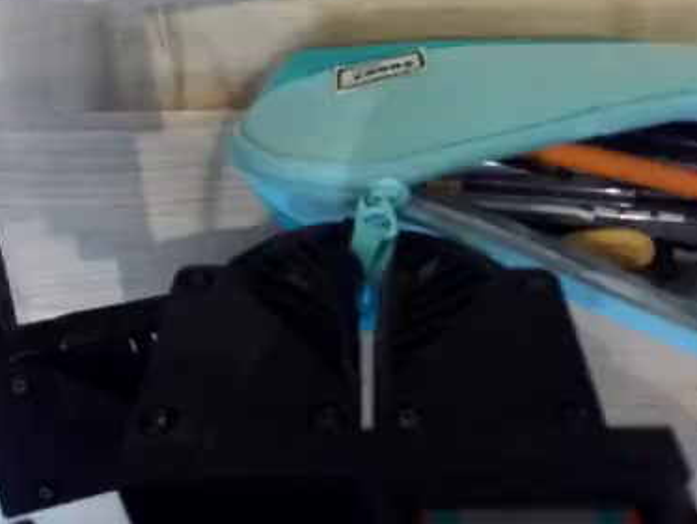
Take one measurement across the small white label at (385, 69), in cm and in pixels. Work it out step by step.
Real size ≈ 2.9 cm
Endpoints: (338, 79), (426, 61)
Apparent size = sqrt((426 - 338)^2 + (79 - 61)^2) = 90 px
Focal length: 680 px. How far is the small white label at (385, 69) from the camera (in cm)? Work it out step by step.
Distance from the camera = focal length * real size / apparent size = 680 * 2.9 / 90 = 21.9 cm
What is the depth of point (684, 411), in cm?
29.7
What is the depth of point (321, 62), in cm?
27.0
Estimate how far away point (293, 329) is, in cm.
15.0
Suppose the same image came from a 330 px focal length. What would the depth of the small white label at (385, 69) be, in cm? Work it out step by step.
Distance from the camera = focal length * real size / apparent size = 330 * 2.9 / 90 = 10.6 cm
